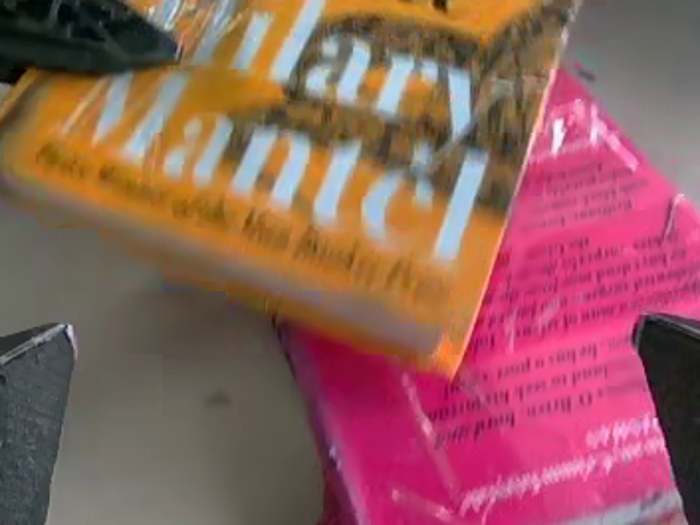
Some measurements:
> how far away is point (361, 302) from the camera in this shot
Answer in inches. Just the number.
7.2
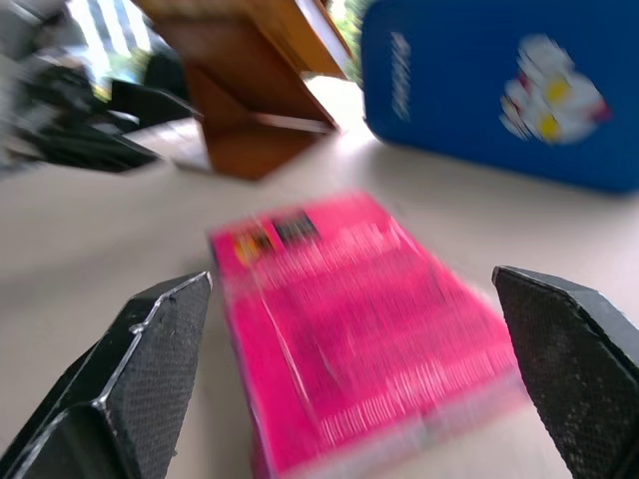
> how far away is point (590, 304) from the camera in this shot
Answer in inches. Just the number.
2.8
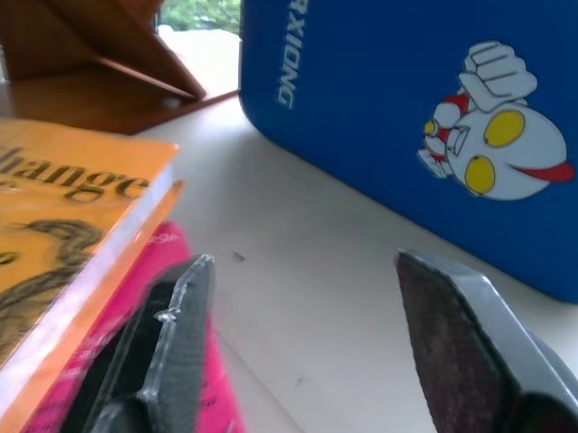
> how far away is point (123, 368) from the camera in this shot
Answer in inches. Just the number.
2.4
